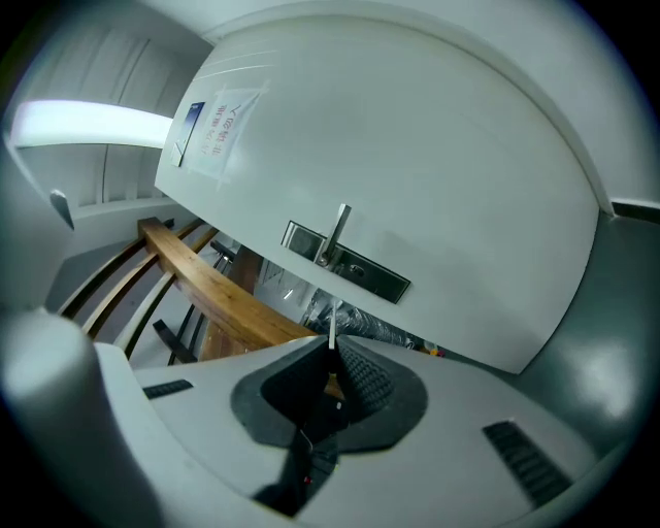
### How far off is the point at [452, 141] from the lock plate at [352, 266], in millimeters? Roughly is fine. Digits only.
391

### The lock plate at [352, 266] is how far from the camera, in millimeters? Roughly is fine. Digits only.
376

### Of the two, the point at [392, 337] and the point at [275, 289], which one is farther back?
point at [275, 289]

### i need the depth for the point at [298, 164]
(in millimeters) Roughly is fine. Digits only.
348

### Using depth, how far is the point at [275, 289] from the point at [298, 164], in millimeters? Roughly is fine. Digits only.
2746

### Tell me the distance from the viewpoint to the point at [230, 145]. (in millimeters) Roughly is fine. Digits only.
371

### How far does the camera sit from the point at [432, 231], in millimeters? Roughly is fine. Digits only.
318

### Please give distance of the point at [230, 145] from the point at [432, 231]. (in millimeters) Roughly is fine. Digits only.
626

